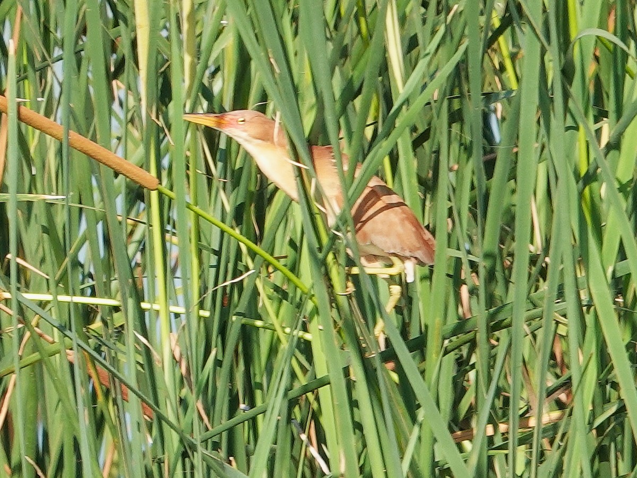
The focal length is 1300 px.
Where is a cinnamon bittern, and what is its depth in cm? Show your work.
Location: (369, 211)
Edges: (191, 113), (432, 262)
Apparent span = √((432 − 191)² + (262 − 113)²) = 283 px
Physical span ≈ 32.0 cm
Depth = focal length × physical span / apparent span = 1300 × 32.0 / 283 = 147.0 cm
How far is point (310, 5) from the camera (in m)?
0.941
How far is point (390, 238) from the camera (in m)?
1.488
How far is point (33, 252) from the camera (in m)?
1.348
